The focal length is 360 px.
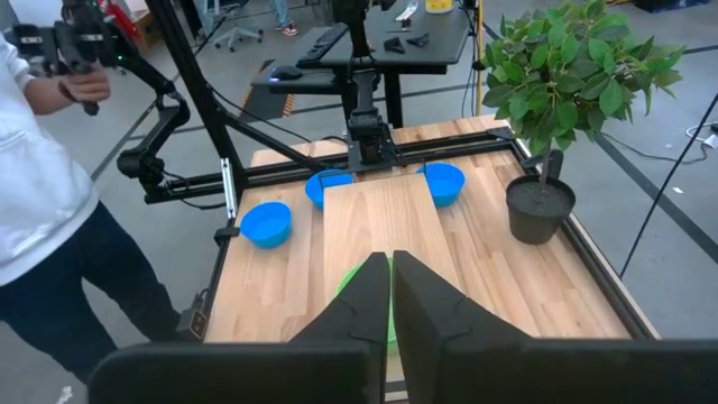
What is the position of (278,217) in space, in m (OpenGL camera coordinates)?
(-0.178, -0.030, -0.849)

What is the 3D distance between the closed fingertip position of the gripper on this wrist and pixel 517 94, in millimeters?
456

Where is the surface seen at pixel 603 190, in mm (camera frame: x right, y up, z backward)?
(1305, 73, -1896)

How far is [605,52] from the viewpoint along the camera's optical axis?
42.6 cm

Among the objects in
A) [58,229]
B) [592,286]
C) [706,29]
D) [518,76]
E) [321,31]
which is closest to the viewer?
[518,76]

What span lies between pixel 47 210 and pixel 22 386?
53.00 inches

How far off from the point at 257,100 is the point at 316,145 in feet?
7.799

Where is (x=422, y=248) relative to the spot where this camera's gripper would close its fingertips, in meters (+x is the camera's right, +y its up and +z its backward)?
(0.095, -0.051, -0.462)

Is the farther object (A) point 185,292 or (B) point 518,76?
(A) point 185,292

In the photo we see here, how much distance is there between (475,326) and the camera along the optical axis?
63mm

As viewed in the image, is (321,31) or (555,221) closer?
(555,221)

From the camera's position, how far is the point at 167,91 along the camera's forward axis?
107.8 cm

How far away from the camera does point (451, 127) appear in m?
1.046

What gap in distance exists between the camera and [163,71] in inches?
158.37

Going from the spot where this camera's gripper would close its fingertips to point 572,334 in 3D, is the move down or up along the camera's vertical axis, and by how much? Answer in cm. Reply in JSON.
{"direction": "down", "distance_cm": 19.3}

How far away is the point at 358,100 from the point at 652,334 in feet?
2.548

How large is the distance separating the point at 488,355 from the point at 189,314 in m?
0.711

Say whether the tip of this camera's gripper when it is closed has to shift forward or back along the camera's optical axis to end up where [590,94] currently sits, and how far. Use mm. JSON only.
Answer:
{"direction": "forward", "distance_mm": 321}

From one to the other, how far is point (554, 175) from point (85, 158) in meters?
3.450

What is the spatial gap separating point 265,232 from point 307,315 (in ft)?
0.818

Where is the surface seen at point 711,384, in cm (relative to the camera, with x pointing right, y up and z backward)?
(3.5, -1.8, -3.6)

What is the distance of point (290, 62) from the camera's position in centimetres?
138.6

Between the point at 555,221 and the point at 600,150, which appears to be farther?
the point at 600,150

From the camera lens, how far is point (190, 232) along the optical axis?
212.3 centimetres

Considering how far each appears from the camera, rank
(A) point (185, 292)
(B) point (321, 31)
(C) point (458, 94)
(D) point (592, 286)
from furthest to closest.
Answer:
(C) point (458, 94)
(A) point (185, 292)
(B) point (321, 31)
(D) point (592, 286)

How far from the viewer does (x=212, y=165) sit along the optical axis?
2.589 meters

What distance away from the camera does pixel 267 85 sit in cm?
134.8
